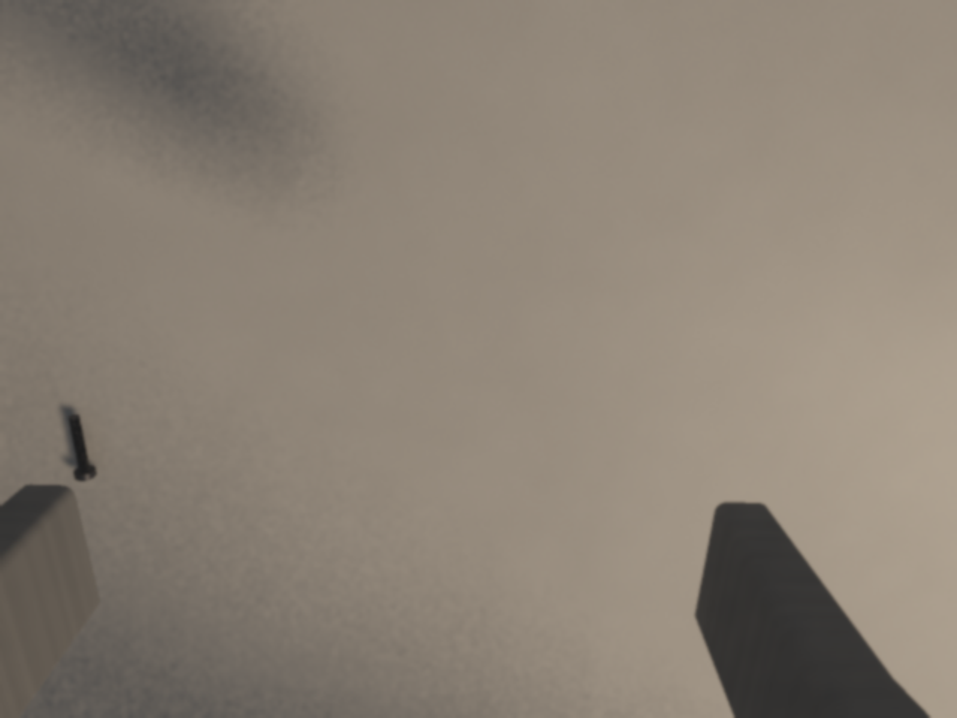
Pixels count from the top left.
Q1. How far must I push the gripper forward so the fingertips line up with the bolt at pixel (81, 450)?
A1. about 3.4 inches

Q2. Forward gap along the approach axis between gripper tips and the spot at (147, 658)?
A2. about 3.5 inches

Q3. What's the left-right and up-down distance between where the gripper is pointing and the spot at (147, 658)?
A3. left by 3.7 inches, then down by 4.4 inches

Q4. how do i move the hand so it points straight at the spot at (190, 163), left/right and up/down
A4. left by 2.2 inches, then up by 1.6 inches

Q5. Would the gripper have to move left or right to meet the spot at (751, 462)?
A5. right

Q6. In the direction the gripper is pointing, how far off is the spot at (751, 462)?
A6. about 3.5 inches

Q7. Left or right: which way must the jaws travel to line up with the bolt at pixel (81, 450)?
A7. left

